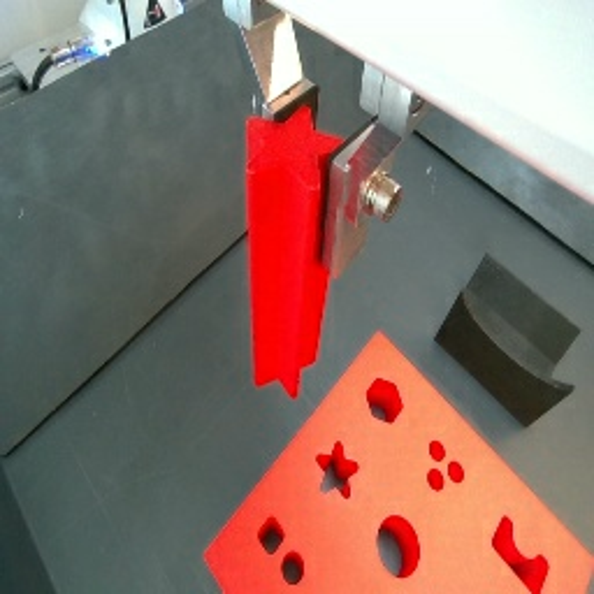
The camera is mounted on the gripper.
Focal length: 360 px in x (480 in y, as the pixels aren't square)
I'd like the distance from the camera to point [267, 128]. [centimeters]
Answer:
13 cm.
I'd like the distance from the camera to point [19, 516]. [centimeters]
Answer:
33 cm.
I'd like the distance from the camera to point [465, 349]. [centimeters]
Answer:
40 cm.
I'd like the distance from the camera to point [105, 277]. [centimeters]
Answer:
39 cm.
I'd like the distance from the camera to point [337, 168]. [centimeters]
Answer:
11 cm.
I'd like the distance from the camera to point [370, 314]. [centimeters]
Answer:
44 cm.
